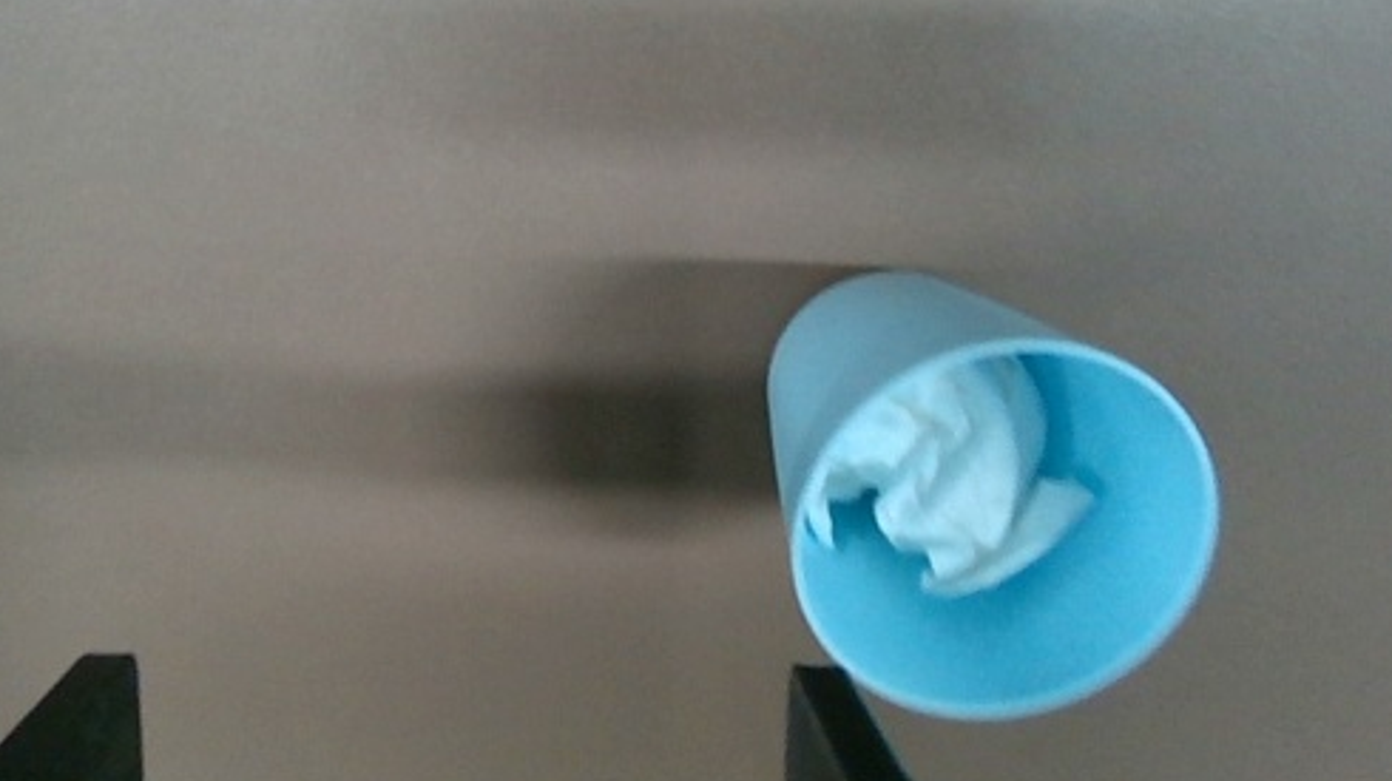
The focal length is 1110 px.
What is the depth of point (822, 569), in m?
0.233
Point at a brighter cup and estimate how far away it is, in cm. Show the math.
Pixel: (1021, 648)
Opposite edges: (890, 696), (1047, 328)
Size in the image = √((1047 − 890)² + (696 − 328)²) = 400 px
Real size ≈ 8.0 cm
Depth = focal length × real size ÷ size in the image = 1110 × 8.0 ÷ 400 = 22.2 cm
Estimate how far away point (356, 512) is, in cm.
29.3
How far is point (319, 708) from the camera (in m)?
0.311
